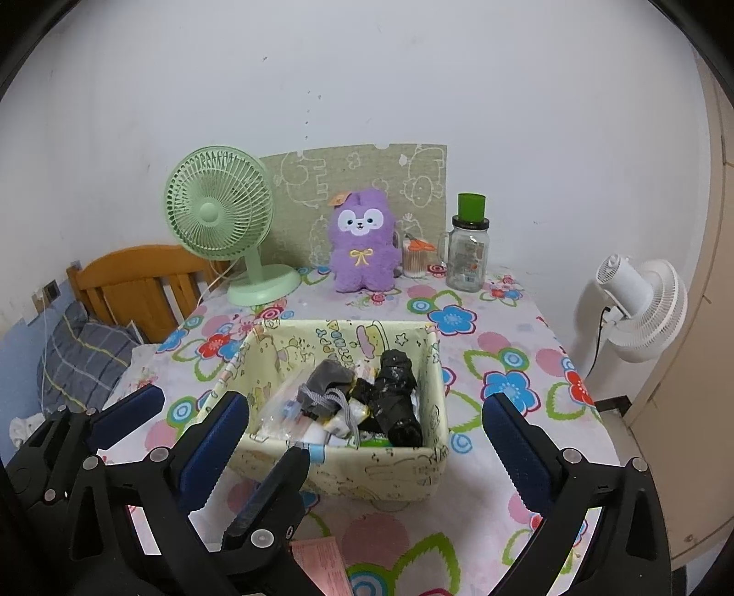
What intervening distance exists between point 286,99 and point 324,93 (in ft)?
0.285

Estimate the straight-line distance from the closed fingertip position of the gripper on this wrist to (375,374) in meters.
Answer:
0.172

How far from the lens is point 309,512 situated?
211 mm

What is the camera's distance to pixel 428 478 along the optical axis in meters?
0.181

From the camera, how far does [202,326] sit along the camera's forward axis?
491 millimetres

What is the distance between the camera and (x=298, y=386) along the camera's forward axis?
280 mm

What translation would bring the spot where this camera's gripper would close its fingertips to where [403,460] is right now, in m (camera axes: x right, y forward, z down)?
(0.024, 0.036, 0.059)

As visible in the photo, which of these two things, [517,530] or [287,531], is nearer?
[287,531]

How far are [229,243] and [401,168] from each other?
0.384m

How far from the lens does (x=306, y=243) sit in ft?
2.179

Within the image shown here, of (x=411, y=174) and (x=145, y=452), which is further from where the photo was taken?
(x=411, y=174)

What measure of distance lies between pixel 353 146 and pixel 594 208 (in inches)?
24.84

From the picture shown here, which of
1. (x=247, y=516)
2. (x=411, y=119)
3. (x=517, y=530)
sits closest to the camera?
(x=247, y=516)

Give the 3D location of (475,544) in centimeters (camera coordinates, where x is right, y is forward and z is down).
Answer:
(9.5, 16.9, 19.8)

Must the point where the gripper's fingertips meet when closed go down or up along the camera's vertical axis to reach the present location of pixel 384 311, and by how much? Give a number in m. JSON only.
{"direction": "up", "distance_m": 0.040}

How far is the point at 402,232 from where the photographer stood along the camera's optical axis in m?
0.629

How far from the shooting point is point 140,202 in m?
0.602

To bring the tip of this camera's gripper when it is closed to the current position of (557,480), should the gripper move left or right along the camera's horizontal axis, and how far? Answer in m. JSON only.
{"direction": "right", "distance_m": 0.053}

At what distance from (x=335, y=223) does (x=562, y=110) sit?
61.4 centimetres

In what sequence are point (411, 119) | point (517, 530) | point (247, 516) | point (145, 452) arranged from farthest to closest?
point (411, 119) → point (145, 452) → point (517, 530) → point (247, 516)

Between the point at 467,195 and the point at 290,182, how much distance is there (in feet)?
1.280

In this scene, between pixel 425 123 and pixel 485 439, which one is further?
pixel 425 123

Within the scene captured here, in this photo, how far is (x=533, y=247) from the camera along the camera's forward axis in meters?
0.605

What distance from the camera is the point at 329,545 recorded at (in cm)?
17.8

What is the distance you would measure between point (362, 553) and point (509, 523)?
134 millimetres

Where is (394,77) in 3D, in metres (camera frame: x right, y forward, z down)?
(0.062, 0.435, -0.495)

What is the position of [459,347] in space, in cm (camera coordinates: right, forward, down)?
(14.0, 39.7, 4.9)
